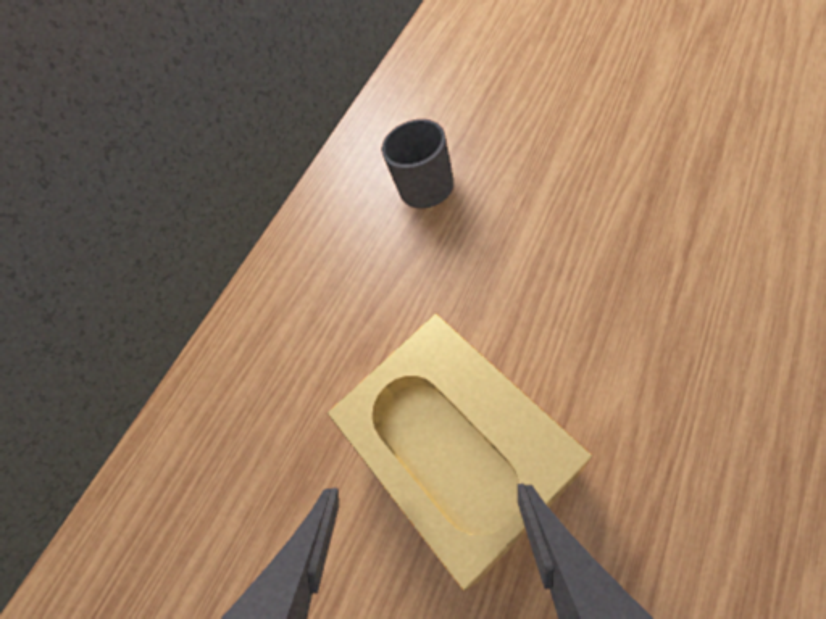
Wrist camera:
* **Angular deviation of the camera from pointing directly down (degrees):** 31
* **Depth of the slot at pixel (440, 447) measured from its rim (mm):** 16
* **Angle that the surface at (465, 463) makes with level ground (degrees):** 0
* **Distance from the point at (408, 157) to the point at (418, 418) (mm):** 203
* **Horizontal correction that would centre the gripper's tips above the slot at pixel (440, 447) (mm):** 23
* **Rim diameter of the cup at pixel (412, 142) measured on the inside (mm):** 40
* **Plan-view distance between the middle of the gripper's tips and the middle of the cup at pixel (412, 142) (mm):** 227
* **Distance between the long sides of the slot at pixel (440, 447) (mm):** 36
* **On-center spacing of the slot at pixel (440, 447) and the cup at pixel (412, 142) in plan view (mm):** 204
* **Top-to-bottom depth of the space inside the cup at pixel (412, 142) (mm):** 41
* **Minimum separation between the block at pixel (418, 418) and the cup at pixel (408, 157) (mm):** 113
